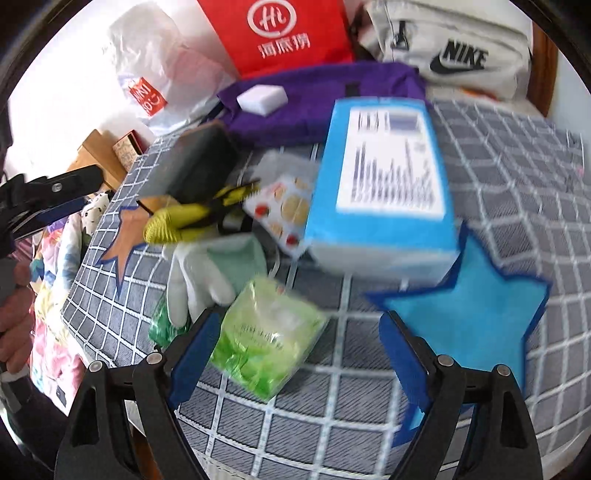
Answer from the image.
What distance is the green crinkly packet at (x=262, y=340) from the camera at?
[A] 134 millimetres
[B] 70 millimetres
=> A
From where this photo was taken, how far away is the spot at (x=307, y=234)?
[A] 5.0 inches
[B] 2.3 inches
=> A
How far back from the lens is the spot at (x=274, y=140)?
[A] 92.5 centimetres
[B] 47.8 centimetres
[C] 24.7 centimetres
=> C
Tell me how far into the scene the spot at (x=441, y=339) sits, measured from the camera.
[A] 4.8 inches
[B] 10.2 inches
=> A
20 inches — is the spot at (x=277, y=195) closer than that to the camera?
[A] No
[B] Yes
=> B
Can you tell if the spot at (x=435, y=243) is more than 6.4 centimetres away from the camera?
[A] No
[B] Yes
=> B
